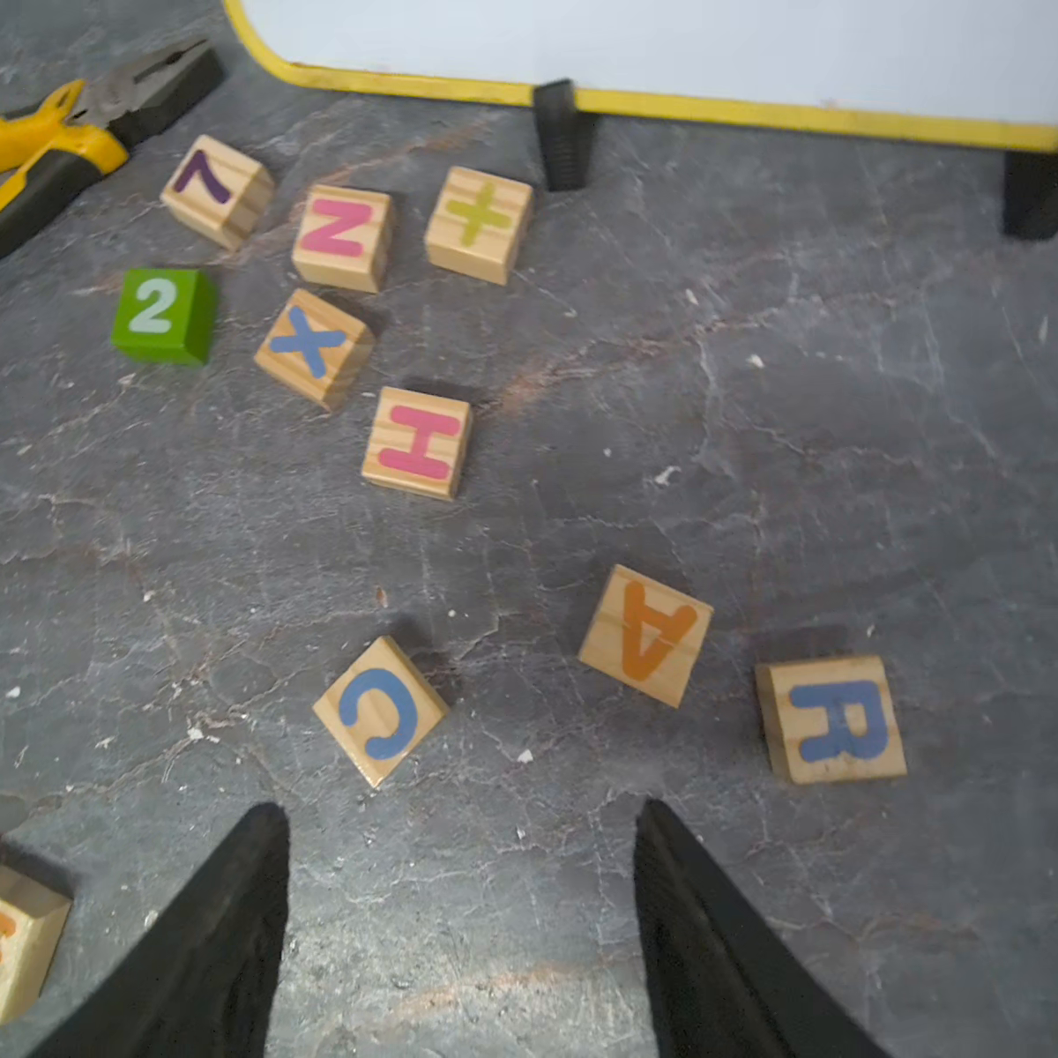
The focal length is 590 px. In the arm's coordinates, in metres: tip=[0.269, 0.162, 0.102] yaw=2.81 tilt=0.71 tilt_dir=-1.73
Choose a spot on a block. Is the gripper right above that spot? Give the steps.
Block: pixel (644, 634)
Where the gripper would land: (510, 760)
Error right in the picture ≈ 0.041 m
Error up in the picture ≈ 0.035 m
Picture right, in the arm's axes = (cos(yaw), sin(yaw)) = (cos(2.81), sin(2.81)) = (-0.946, 0.326)
Picture up, in the arm's axes = (-sin(yaw), cos(yaw)) = (-0.326, -0.946)
Move = error right × picture right + error up × picture up = 0.041 × (-0.946, 0.326) + 0.035 × (-0.326, -0.946) = (-0.050, -0.020) m
New position = tip + move = (0.269, 0.162) + (-0.050, -0.020) = (0.219, 0.142) m
Distance to move = √((-0.050)² + (-0.020)²) = 0.054 m
Lined up (within 0.02 m)? 0.054 ≥ 0.02, so no
